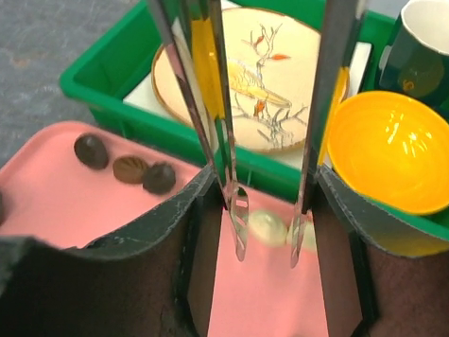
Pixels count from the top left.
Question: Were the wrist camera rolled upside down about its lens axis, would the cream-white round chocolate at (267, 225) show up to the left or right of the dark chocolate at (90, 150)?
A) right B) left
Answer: B

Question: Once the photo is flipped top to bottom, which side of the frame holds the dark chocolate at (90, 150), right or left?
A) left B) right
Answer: A

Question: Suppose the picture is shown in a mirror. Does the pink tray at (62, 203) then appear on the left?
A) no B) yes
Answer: A

